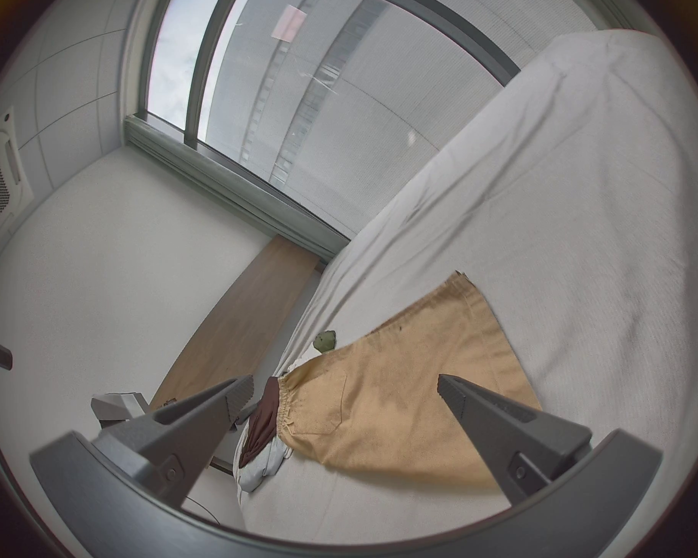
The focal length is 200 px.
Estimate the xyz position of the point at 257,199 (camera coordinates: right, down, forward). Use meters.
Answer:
(-0.627, -0.547, 1.224)

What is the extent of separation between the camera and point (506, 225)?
0.762 ft

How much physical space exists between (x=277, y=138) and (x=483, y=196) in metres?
1.280

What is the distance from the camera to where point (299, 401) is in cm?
37.3

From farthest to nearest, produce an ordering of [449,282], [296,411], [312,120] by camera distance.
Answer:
[312,120]
[296,411]
[449,282]

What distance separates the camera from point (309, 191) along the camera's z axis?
1299mm

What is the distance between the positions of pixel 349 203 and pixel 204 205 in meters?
1.128

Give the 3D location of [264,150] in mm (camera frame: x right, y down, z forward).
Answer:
(-577, -885, 1148)

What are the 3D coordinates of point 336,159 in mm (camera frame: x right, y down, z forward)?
(-74, -719, 1078)

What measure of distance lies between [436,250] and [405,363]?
0.727 ft

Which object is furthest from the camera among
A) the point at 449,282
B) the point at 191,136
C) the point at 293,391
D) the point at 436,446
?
the point at 191,136

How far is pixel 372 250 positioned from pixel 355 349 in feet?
1.466

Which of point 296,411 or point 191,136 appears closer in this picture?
point 296,411

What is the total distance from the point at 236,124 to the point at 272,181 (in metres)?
0.502

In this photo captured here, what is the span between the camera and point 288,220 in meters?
1.303

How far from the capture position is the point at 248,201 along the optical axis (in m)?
1.241

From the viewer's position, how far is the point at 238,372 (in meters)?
0.889

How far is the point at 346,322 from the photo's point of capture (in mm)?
556

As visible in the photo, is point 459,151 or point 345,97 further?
point 345,97

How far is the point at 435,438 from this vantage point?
140mm

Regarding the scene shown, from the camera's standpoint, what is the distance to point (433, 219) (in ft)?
1.453

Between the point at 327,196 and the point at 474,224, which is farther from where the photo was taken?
the point at 327,196

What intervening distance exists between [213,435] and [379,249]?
0.658 metres
